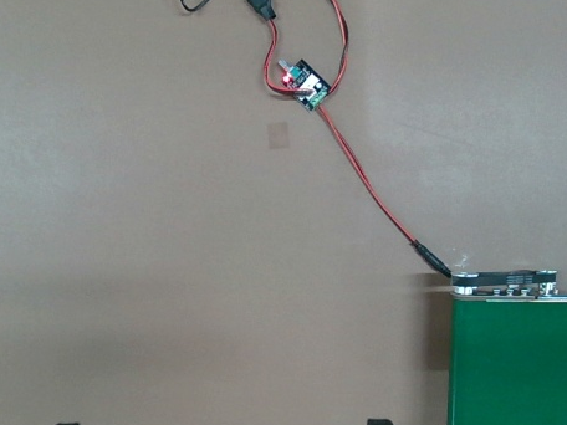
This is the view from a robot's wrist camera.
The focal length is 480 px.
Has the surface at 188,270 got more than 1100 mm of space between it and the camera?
nope

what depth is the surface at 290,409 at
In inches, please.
about 22.4 in

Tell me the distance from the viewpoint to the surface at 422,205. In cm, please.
about 56.8 cm

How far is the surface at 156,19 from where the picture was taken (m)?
about 0.560 m

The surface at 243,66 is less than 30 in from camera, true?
yep

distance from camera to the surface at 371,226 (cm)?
about 56.8 cm

